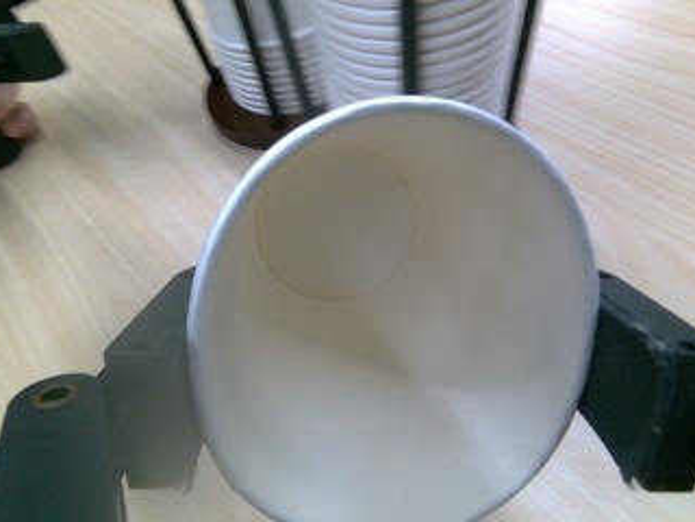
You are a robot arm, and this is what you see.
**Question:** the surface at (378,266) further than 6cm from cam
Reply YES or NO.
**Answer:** YES

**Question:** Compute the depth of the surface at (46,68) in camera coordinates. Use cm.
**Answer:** 20.9cm.

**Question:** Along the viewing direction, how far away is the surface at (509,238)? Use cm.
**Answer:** Around 9.3cm.

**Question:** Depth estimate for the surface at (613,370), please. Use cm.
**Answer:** About 7.9cm from the camera.

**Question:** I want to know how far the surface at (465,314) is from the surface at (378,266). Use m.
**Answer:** 0.038m or so.

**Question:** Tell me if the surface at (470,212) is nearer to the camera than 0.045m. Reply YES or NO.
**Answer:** NO

